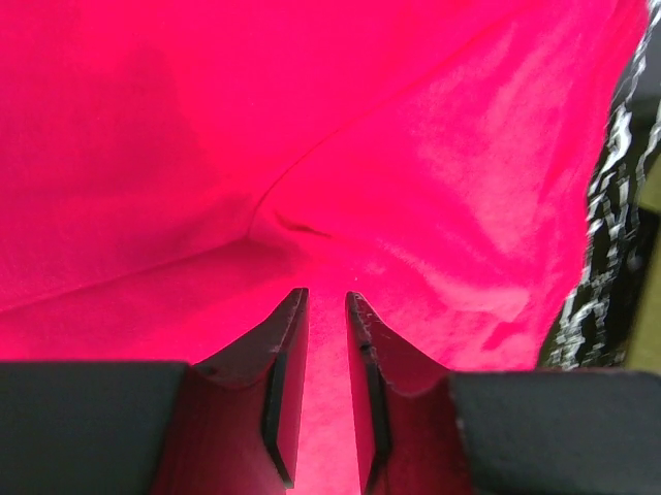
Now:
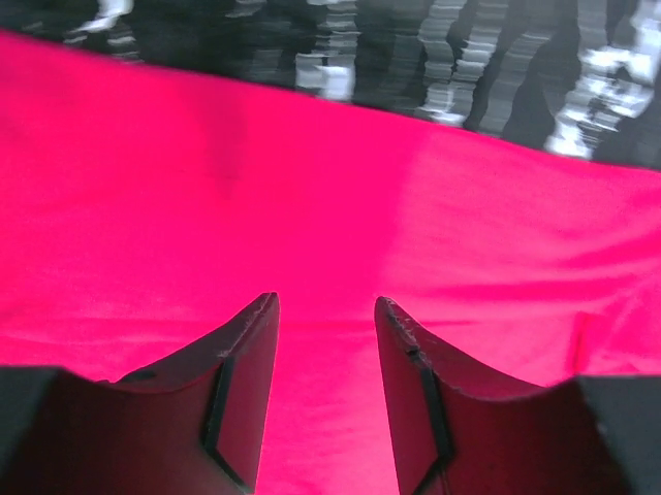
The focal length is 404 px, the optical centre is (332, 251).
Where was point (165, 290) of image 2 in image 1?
out of view
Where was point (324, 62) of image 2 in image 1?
out of view
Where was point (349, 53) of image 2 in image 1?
out of view
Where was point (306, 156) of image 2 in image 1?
out of view
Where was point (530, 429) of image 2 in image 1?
on the gripper
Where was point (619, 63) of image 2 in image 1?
out of view
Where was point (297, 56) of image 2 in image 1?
out of view
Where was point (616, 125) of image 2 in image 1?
out of view
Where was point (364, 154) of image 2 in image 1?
out of view
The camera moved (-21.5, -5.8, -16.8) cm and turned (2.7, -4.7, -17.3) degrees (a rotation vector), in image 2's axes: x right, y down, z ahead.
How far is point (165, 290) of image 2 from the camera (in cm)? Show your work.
Same point in image 1: out of view, so can't triangulate
Estimated depth ~ 18.9 cm
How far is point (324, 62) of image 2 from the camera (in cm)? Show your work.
Same point in image 1: out of view, so can't triangulate
Estimated depth ~ 17.5 cm
